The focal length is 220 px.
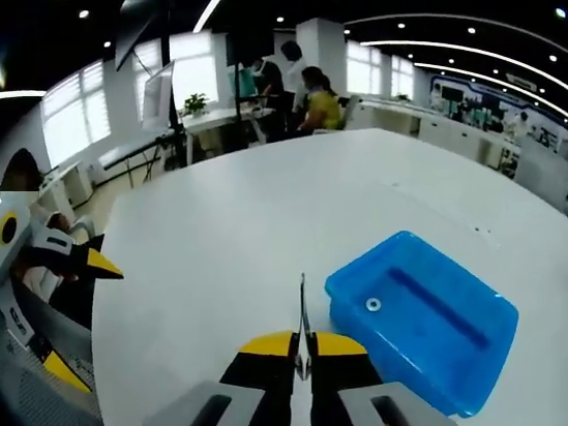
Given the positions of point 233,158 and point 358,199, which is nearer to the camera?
point 358,199

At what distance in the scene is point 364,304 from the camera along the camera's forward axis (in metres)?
0.197

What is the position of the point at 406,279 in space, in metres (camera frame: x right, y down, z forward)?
(0.139, 0.076, 0.215)

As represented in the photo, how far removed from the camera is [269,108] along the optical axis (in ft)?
7.115

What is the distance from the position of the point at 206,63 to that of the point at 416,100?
5.042 metres

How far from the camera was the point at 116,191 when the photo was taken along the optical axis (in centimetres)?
261.4

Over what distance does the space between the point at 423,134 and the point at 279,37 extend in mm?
3531

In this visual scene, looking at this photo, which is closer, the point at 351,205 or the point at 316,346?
the point at 316,346

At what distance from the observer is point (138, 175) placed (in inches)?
121.81

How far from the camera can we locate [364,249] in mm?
272

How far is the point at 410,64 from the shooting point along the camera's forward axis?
4111 millimetres

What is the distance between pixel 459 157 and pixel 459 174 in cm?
23.8

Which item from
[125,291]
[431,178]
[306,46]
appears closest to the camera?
[125,291]

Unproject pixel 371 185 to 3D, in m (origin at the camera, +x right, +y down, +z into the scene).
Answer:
(0.183, -0.059, 0.431)

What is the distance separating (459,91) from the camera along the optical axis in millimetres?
2858

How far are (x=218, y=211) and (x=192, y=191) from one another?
0.135 metres

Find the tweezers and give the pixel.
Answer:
[301, 307]

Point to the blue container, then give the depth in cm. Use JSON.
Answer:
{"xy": [423, 317], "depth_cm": 17.1}

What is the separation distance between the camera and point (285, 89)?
2155 millimetres

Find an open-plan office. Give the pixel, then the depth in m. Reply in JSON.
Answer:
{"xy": [279, 75], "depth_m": 2.091}
